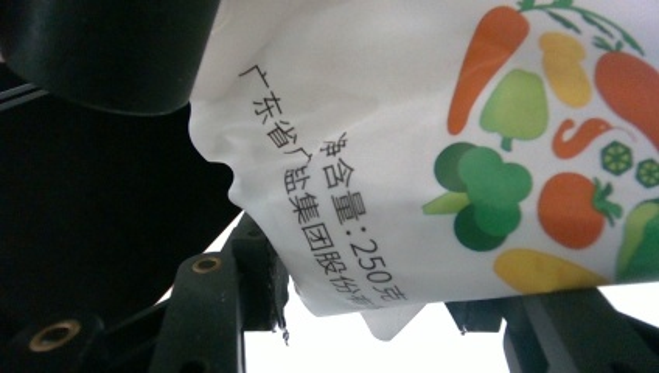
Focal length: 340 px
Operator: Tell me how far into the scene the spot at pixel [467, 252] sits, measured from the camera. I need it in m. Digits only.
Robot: 0.062
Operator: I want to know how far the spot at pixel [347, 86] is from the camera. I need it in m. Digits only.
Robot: 0.067
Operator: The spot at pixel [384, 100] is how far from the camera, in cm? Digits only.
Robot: 6.5
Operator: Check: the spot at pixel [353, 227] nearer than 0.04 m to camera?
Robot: no
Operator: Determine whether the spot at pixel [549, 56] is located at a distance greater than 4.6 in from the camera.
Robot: no
